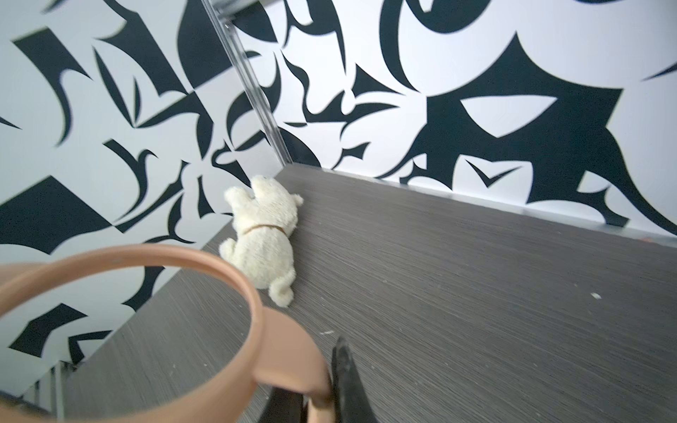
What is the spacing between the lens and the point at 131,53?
491 mm

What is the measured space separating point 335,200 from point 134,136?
472 millimetres

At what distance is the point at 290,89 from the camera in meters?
0.615

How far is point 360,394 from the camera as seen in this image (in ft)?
0.221

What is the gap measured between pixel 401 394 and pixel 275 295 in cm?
23.2

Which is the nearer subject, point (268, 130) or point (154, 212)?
point (154, 212)

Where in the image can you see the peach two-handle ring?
(183, 329)

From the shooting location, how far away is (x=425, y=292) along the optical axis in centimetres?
36.8

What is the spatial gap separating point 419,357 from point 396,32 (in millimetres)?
461

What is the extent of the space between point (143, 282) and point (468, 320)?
72.9cm

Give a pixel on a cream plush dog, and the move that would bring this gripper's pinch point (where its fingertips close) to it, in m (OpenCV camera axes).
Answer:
(263, 234), offset (-0.116, -0.014, 0.346)

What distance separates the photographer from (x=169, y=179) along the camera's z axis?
60.1cm

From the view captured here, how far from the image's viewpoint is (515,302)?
31.9 cm

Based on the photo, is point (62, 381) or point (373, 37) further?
point (62, 381)

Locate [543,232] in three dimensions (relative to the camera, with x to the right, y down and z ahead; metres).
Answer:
(0.341, 0.028, 0.370)

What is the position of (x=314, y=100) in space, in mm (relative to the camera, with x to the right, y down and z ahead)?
(-28, -261, 588)

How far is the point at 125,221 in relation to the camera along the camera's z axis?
55.5 cm

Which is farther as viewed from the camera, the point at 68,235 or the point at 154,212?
the point at 154,212

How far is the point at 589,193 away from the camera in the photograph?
0.355 metres
